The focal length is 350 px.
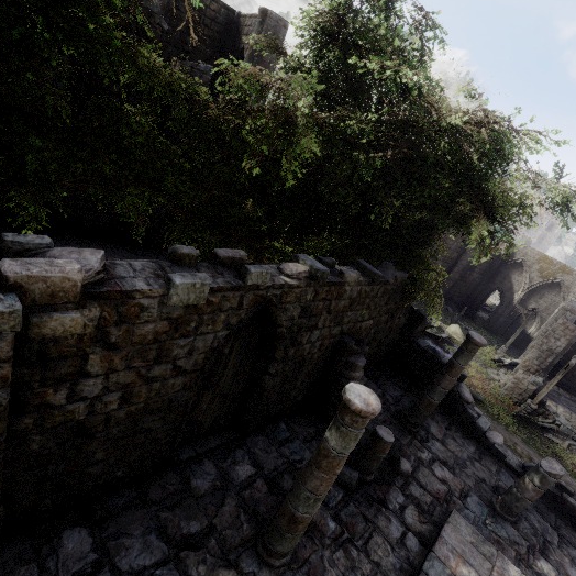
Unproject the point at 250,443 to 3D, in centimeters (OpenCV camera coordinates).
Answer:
(-93, 389, 877)

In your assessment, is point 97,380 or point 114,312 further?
point 97,380

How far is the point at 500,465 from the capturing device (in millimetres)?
12203

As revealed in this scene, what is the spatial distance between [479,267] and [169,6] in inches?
1424

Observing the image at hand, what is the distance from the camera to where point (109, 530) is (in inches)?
241

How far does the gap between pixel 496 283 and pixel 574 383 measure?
46.1 ft

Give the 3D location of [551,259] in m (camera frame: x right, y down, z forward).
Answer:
(27.56, -2.88, 35.64)

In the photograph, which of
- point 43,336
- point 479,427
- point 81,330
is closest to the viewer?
point 43,336

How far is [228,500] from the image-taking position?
7281 millimetres

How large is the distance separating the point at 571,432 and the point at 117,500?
2453 centimetres

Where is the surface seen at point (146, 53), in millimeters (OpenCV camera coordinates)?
(-3087, -5150, 7934)

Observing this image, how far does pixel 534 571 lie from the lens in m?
8.80

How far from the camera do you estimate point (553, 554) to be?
9.51 m

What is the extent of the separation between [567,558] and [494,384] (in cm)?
1498

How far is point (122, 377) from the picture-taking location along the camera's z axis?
16.7ft

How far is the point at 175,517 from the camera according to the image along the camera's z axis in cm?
666

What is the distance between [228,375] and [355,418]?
10.6ft

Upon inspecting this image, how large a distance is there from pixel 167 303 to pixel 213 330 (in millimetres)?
1184

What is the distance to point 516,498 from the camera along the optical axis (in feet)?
32.0

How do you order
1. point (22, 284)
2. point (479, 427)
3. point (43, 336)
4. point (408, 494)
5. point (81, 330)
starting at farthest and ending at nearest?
point (479, 427) → point (408, 494) → point (81, 330) → point (43, 336) → point (22, 284)

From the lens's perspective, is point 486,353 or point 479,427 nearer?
point 479,427

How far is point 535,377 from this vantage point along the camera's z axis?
70.9ft

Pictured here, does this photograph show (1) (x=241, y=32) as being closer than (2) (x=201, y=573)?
No
